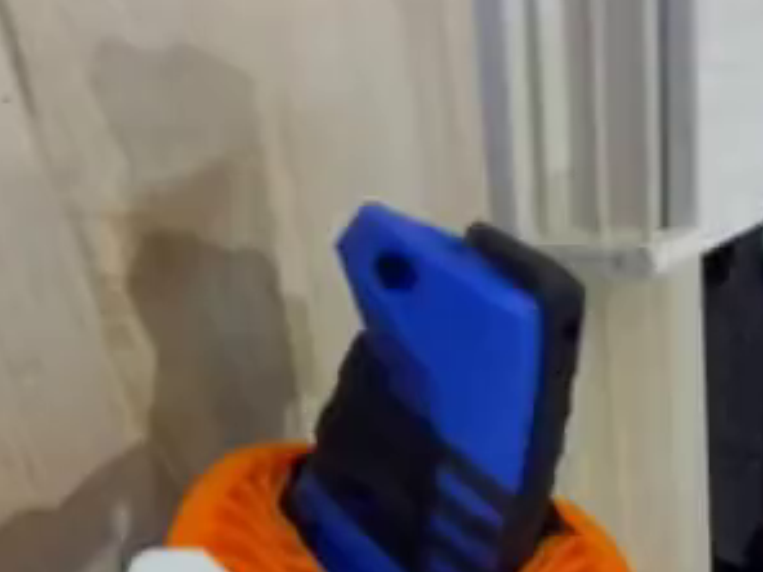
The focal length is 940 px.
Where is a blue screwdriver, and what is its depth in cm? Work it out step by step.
Pixel: (439, 457)
Edge pixels: (300, 466), (550, 514)
Size in pixels = sqrt((550 - 300)**2 + (514 - 466)**2) = 255 px
Physical size ~ 4.7 cm
Distance = focal length * physical size / size in pixels = 940 * 4.7 / 255 = 17.3 cm
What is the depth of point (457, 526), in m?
0.169
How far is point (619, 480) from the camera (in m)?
0.407
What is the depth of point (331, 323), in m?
0.251
